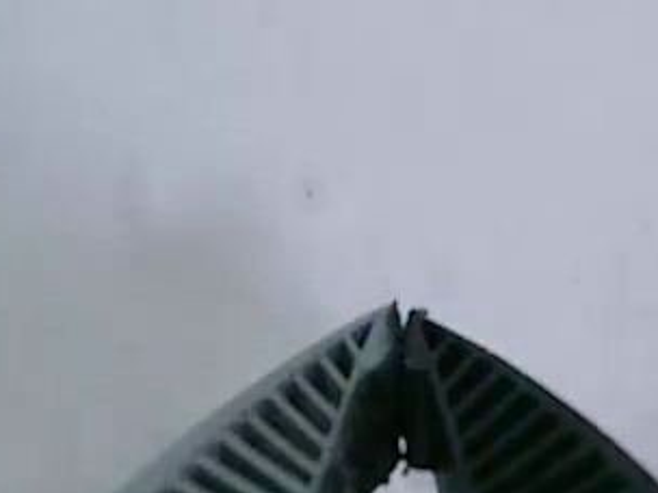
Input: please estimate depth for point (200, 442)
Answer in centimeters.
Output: Approximately 10.3 centimeters.
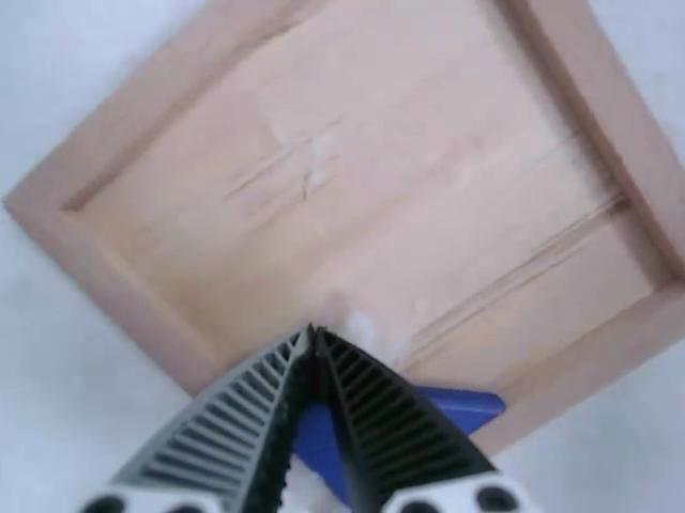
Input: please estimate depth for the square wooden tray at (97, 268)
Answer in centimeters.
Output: Approximately 11.9 centimeters.
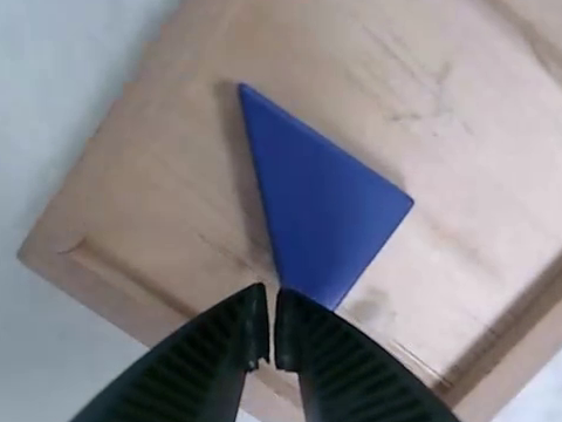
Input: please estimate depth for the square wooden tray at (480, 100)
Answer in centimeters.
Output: Approximately 12.0 centimeters.
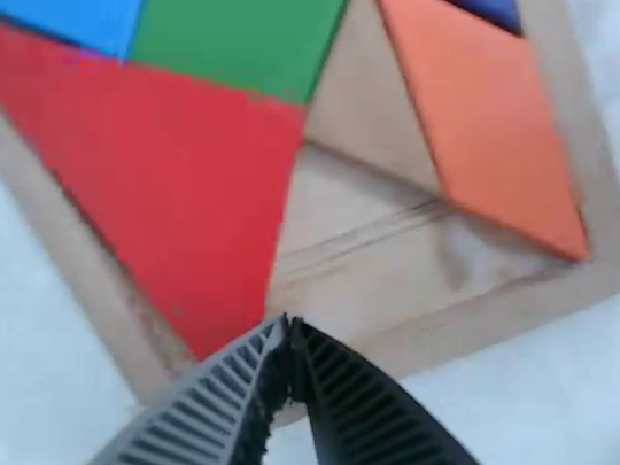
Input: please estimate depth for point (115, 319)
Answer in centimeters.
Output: Approximately 12.1 centimeters.
